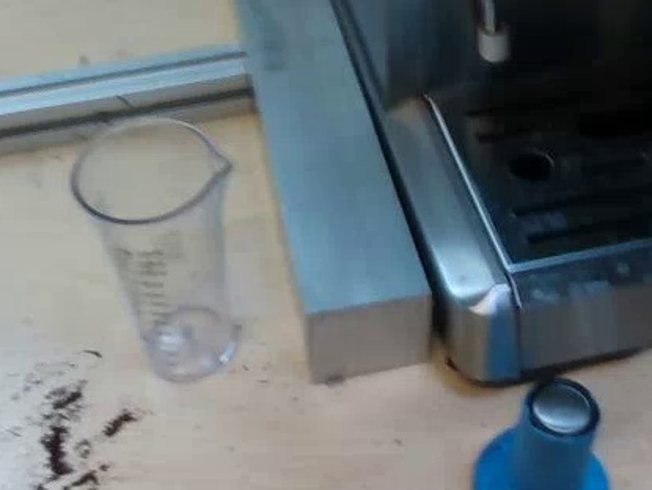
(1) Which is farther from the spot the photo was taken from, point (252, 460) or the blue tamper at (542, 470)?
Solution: Point (252, 460) is the farther one.
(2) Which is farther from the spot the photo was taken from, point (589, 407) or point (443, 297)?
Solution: Point (443, 297) is the farther one.
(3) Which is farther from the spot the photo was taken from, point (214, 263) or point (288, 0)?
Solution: Point (288, 0) is the farther one.
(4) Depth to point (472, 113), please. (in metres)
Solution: It's roughly 0.433 m from the lens.
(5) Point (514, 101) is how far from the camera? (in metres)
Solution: 0.437 m, roughly.
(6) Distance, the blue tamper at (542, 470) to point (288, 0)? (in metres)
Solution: The distance is about 0.292 m.
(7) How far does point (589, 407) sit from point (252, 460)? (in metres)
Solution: Best guess: 0.139 m.
